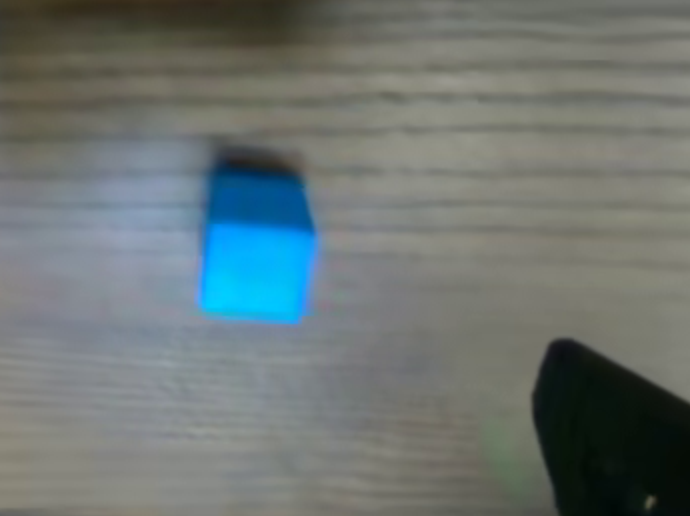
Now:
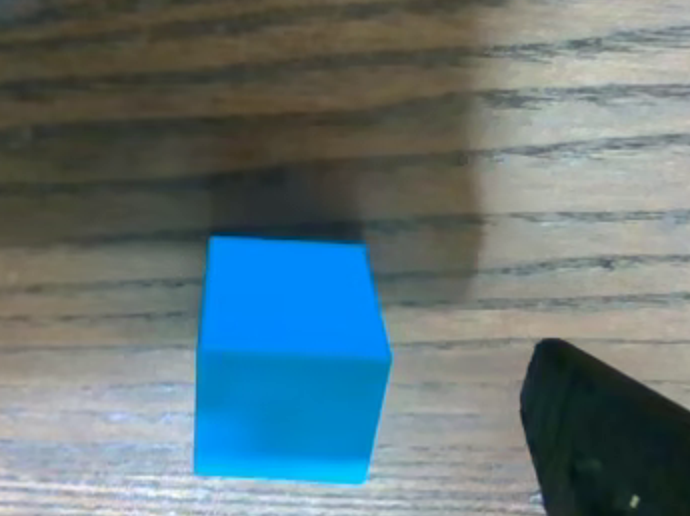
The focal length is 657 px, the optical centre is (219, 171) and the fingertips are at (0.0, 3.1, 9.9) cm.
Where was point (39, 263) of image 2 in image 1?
[101, 186]
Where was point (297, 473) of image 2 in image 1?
[261, 310]
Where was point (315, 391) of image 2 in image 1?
[275, 256]
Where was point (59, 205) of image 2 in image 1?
[117, 149]
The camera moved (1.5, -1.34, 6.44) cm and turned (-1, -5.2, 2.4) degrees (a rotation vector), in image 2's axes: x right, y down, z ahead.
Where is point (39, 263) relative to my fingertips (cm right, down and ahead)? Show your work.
Match in image 1: (101, 186)
Lens distortion: small
With the camera's turn undone = (101, 186) rotated by (1, 5.2, -2.4) degrees = (162, 178)
Shift in x = 162 - 39 = 123 px
Pixels from centre = 162 - 219 = -57 px
Depth = (focal length * move right - pixels from centre * move ahead) / shift = (657 * 1.5 - (-57) * 6.44) / 123 = (985.5 - (-367.08)) / 123 = 1352.58 / 123 = 11.0 cm
Right of the camera = (x - centre x) * depth / focal length = (39 - 219) * 11.0 / 657 = -3.0 cm
Down from the camera = (y - centre y) * depth / focal length = (263 - 171) * 11.0 / 657 = 1.5 cm
Offset = (right, down, depth) - fingertips = (-3.0, 1.5, 11.0) - (0.0, 3.1, 9.9) = (-3.0, -1.6, 1.1) cm
Between the fingers? no
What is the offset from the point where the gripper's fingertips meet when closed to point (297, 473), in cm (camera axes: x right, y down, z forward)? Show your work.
Match in image 1: (261, 310)
Lens distortion: small
With the camera's turn undone = (261, 310) rotated by (1, 5.2, -2.4) degrees = (327, 296)
Shift in y = 296 - 473 = -177 px
Pixels from centre = 296 - 171 = 125 px
Depth = (focal length * move down - pixels from centre * move ahead) / shift = (657 * (-1.34) - 125 * 6.44) / (-177) = (-880.38 - 805) / (-177) = -1685.38 / (-177) = 9.5 cm
Right of the camera = (x - centre x) * depth / focal length = (297 - 219) * 9.5 / 657 = 1.1 cm
Down from the camera = (y - centre y) * depth / focal length = (473 - 171) * 9.5 / 657 = 4.4 cm
Offset = (right, down, depth) - fingertips = (1.1, 4.4, 9.5) - (0.0, 3.1, 9.9) = (1.1, 1.3, -0.4) cm
Between the fingers? yes
